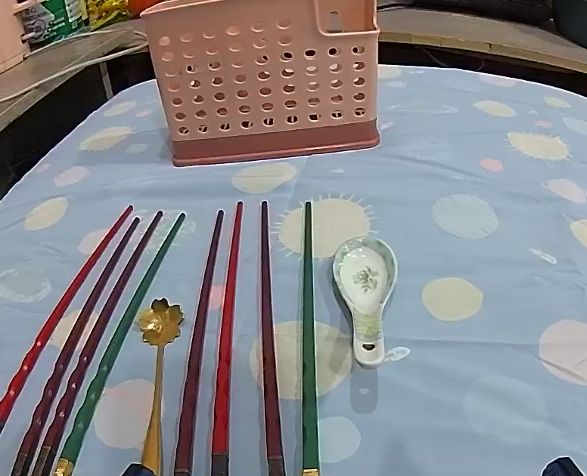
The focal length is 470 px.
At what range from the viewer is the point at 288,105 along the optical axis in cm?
38.7

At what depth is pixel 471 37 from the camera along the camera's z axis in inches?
24.80

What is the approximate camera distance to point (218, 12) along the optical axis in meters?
0.33

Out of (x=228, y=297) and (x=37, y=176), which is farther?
(x=37, y=176)

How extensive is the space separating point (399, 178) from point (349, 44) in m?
0.12

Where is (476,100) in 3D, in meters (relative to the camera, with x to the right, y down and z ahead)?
(0.202, -0.167, 0.495)

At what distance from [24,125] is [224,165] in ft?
1.53

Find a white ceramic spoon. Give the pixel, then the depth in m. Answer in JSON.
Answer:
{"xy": [369, 295], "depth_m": 0.267}

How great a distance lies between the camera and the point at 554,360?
216mm

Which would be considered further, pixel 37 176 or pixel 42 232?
pixel 37 176

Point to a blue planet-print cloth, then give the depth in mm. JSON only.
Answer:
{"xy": [577, 254], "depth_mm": 280}

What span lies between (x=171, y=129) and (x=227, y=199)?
0.325 ft

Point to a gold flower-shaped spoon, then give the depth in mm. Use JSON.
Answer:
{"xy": [157, 375], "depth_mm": 241}

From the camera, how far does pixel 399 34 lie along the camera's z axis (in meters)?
0.64

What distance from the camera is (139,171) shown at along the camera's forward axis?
424 mm

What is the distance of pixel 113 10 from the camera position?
0.91 meters

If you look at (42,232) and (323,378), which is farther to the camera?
(42,232)

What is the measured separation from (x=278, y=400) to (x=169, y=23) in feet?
0.97

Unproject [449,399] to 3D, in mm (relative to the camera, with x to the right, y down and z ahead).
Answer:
(76, 77, 208)

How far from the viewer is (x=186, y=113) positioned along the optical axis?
0.39 m

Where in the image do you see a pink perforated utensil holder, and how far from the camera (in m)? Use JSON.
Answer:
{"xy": [265, 72], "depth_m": 0.370}
